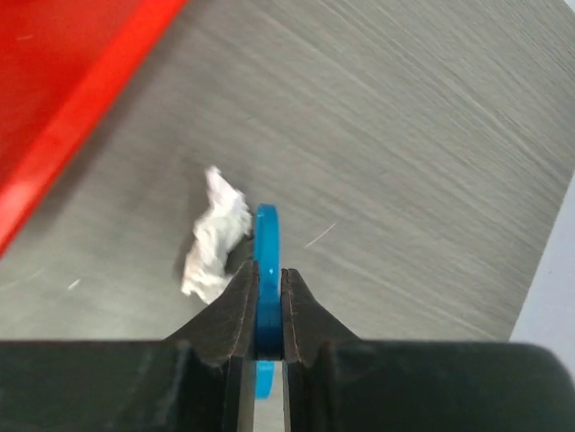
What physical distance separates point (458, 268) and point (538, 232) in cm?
10.8

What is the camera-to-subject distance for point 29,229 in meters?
0.22

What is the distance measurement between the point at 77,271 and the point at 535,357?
9.56 inches

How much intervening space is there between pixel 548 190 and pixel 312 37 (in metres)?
0.28

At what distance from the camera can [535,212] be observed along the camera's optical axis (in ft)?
1.27

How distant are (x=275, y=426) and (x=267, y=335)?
8.62 inches

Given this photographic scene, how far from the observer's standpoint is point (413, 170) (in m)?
0.32

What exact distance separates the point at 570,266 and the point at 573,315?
0.05 metres

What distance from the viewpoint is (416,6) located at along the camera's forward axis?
1.040 feet

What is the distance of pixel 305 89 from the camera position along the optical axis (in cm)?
28.2

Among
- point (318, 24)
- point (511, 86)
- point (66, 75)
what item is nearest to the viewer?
point (66, 75)

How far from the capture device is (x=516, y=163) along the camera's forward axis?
0.37 metres

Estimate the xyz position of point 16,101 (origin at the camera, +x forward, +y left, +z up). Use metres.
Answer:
(0.211, 0.146, 0.062)

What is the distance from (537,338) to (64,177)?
0.44 meters

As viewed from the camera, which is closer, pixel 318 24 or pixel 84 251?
pixel 84 251

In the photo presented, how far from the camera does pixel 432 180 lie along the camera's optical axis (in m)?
0.33

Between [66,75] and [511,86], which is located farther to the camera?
[511,86]

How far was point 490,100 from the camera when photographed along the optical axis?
0.35m

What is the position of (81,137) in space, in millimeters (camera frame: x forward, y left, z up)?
(158, 83, 32)

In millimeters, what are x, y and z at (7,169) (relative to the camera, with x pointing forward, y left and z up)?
(210, 151, 25)

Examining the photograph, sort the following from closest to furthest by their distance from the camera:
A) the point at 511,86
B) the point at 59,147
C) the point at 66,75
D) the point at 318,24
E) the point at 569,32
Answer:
1. the point at 59,147
2. the point at 66,75
3. the point at 318,24
4. the point at 511,86
5. the point at 569,32

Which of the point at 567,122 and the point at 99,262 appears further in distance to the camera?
the point at 567,122

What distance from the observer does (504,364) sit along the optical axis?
0.03 meters
